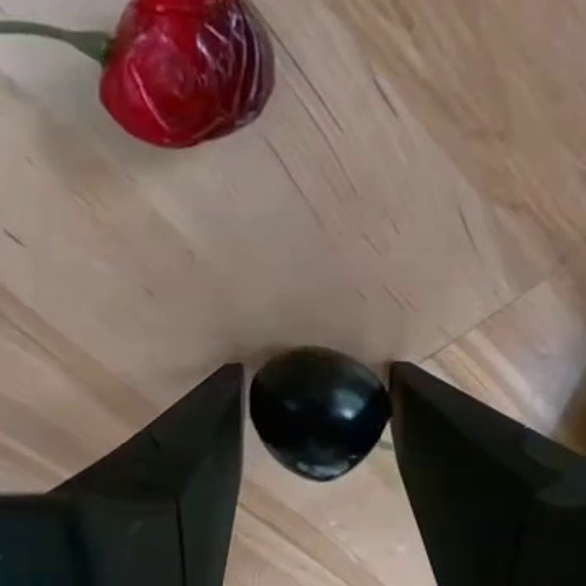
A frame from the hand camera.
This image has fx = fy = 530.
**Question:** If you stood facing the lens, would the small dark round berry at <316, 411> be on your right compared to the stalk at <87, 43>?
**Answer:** no

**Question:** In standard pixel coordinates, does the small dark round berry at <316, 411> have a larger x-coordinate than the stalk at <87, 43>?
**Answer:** yes

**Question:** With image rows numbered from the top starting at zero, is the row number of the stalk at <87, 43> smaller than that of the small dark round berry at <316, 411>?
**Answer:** yes

